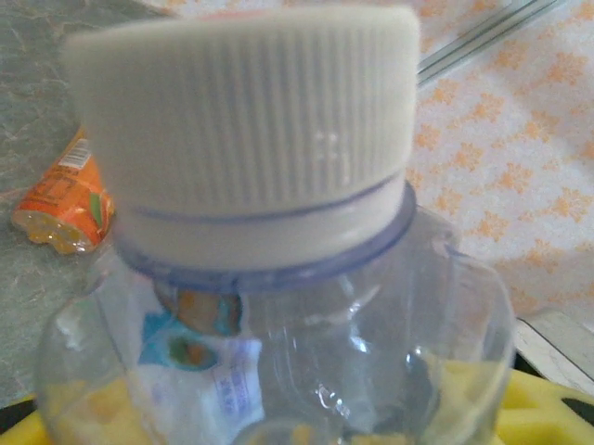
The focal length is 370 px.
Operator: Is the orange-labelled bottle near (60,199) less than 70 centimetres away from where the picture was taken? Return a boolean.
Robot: true
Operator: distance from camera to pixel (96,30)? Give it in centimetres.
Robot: approximately 40.4 centimetres
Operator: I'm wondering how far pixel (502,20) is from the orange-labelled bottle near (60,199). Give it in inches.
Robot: approximately 29.1 inches
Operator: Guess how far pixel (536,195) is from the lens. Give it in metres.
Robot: approximately 0.621 metres
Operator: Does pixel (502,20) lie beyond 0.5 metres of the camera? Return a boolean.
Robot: true
